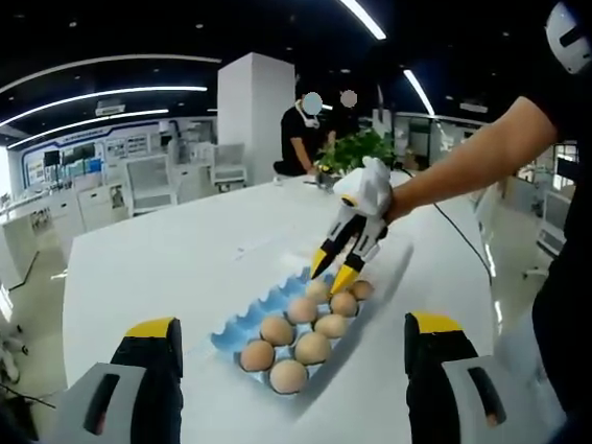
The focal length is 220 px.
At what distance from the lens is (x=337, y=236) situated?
1.162 ft

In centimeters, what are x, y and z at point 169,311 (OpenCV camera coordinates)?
(-22.1, 16.0, 32.3)

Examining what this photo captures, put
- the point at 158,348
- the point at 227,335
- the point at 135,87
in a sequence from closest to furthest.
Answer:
the point at 158,348
the point at 227,335
the point at 135,87

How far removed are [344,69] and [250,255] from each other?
4616 mm

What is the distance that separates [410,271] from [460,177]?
0.26 metres

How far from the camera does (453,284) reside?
375mm

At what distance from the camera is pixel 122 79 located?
2668mm

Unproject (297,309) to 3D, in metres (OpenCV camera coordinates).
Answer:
(0.002, 0.119, 0.286)

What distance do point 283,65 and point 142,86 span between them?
10.232ft

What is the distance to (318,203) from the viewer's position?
3.025ft

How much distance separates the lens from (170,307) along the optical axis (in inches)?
13.14

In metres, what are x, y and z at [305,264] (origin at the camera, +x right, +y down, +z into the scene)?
(0.019, 0.084, 0.430)

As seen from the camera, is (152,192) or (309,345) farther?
(152,192)

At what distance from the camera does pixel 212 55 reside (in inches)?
117.05

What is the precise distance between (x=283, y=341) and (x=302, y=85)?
453.8cm

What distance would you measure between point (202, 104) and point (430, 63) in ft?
18.43

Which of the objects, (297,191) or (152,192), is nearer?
(297,191)

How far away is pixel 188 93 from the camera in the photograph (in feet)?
14.53

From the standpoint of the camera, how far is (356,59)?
324.4cm

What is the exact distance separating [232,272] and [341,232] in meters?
0.25

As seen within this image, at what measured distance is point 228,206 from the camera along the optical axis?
89.2 cm

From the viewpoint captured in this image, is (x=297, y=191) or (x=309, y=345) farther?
(x=297, y=191)

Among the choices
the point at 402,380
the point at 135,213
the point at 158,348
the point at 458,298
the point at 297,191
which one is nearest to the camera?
the point at 158,348
